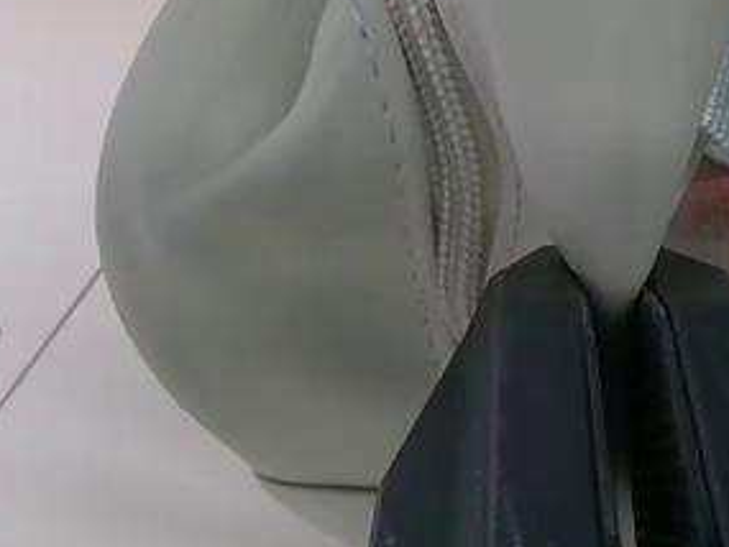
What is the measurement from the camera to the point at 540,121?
0.294ft

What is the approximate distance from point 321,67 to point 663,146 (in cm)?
4.1

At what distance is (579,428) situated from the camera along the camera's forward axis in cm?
6.7

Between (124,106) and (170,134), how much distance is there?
0.037ft

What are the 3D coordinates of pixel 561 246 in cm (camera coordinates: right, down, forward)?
(1.7, -0.2, 8.7)

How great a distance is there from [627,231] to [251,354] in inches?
2.47

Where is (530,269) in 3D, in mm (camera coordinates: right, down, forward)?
(14, 0, 83)

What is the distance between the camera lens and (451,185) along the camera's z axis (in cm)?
10.6

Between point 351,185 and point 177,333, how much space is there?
0.121 feet

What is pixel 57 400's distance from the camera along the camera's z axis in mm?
304

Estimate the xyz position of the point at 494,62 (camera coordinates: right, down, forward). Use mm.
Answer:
(12, -20, 95)

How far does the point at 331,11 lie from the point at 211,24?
0.02 m

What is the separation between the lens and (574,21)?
3.49 inches

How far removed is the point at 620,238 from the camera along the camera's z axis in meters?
0.08

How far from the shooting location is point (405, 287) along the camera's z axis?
0.12 meters

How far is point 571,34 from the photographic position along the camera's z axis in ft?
0.29

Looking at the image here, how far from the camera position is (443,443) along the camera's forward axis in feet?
0.23
